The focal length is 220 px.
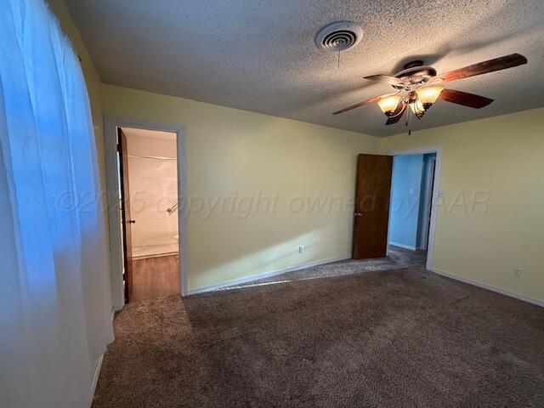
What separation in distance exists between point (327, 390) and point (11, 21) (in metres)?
2.32

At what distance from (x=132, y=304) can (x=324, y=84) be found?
124 inches

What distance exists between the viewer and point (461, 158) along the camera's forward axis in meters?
3.38

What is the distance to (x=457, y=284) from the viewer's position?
3.24 m

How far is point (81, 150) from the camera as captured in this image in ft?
3.79

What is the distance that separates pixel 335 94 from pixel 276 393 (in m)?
2.70

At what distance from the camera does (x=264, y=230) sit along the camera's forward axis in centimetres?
333

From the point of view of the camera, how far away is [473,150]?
10.7ft

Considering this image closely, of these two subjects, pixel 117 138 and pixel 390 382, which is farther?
pixel 117 138

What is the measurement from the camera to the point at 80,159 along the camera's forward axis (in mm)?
1145

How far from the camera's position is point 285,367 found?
1717 mm

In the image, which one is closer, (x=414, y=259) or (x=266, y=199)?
(x=266, y=199)

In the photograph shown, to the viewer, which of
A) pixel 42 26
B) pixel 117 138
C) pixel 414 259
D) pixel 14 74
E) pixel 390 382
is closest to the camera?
pixel 14 74

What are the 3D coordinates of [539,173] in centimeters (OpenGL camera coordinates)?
(324, 37, -271)

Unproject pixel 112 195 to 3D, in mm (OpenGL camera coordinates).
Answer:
(-1669, 93, -2336)

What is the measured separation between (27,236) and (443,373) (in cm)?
256

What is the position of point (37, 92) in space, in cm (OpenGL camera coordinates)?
(-85, 41, -81)

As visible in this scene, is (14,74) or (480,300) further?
(480,300)

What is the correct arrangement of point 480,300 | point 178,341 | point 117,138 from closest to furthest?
point 178,341
point 117,138
point 480,300

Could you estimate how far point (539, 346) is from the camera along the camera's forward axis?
200 cm

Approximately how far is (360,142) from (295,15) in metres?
3.29

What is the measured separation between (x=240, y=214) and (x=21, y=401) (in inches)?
99.9

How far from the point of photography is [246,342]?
198 centimetres
